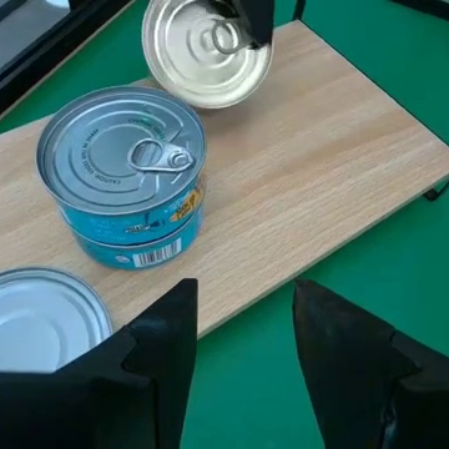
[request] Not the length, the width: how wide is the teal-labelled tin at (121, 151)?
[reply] Something like 8.1 centimeters.
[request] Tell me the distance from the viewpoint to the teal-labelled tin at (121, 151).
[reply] Estimated at 20.6 centimeters.
